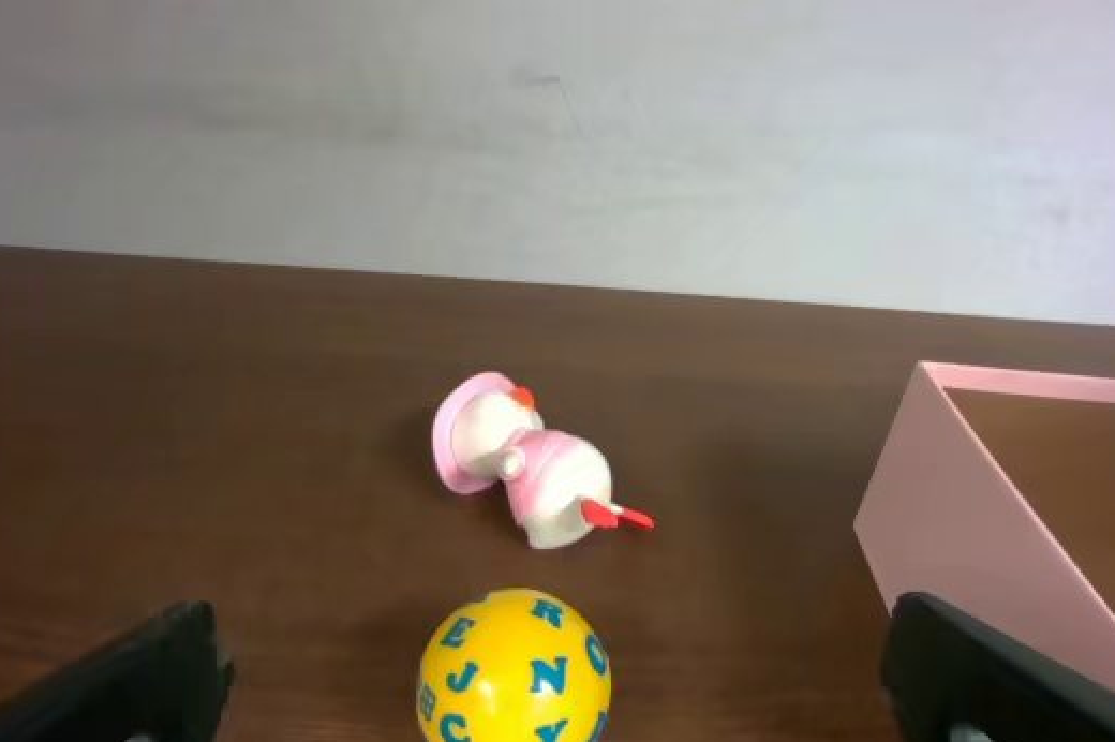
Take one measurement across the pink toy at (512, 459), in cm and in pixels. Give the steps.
Actual span ≈ 10.0 cm
Endpoints: (444, 401), (590, 526)
Span in the image = √((590 - 444)² + (526 - 401)²) = 192 px
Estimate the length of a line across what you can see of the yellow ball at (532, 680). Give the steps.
Actual span ≈ 6.5 cm
Endpoints: (419, 680), (610, 680)
Span in the image = 610 - 419 = 191 px
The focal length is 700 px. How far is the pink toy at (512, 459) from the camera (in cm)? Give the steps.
Distance from the camera = focal length × actual span / span in the image = 700 × 10.0 / 192 = 36.5 cm
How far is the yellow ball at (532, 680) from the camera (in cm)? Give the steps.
Distance from the camera = focal length × actual span / span in the image = 700 × 6.5 / 191 = 23.8 cm
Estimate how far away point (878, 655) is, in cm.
30.3
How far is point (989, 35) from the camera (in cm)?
52.0
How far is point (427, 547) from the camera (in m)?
0.339
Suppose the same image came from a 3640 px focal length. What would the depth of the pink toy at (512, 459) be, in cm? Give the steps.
Distance from the camera = focal length × actual span / span in the image = 3640 × 10.0 / 192 = 189.6 cm
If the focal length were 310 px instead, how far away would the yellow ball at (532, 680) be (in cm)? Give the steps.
Distance from the camera = focal length × actual span / span in the image = 310 × 6.5 / 191 = 10.5 cm
